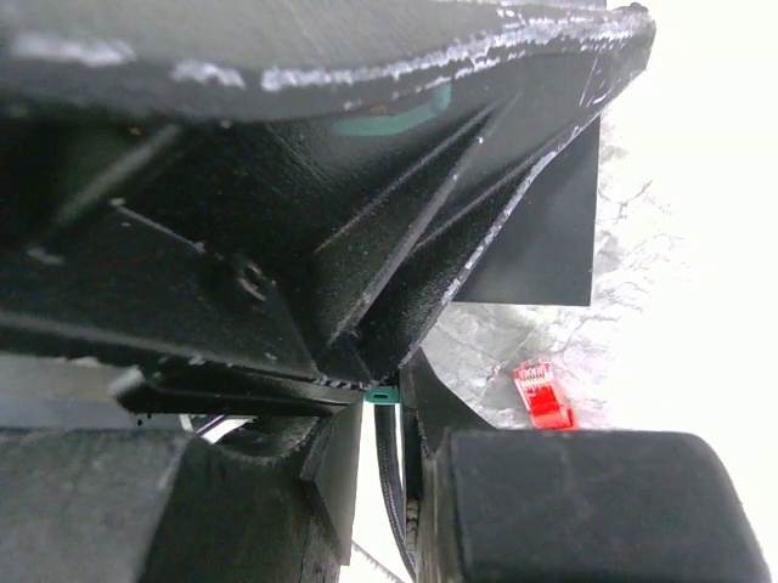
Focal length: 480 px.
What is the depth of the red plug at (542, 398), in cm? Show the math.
Physical size ≈ 1.2 cm
Edge pixels: (526, 406), (561, 391)
Size in pixels = √((561 − 526)² + (406 − 391)²) = 38 px
Distance from the camera = focal length × physical size / size in pixels = 480 × 1.2 / 38 = 15.2 cm
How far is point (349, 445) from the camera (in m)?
0.106
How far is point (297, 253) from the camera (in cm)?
6.9
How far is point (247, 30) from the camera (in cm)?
3.3
